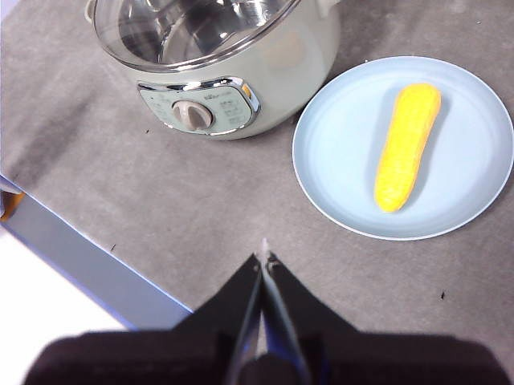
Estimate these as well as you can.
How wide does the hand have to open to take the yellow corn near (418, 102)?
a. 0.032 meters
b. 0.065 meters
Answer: a. 0.032 meters
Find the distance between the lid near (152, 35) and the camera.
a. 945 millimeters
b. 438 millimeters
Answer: b. 438 millimeters
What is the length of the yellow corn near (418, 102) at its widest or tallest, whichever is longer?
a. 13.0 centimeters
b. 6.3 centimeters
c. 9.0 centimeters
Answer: a. 13.0 centimeters
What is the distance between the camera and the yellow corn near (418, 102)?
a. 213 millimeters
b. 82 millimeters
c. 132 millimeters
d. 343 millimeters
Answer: d. 343 millimeters
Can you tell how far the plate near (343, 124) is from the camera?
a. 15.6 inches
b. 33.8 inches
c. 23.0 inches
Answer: a. 15.6 inches
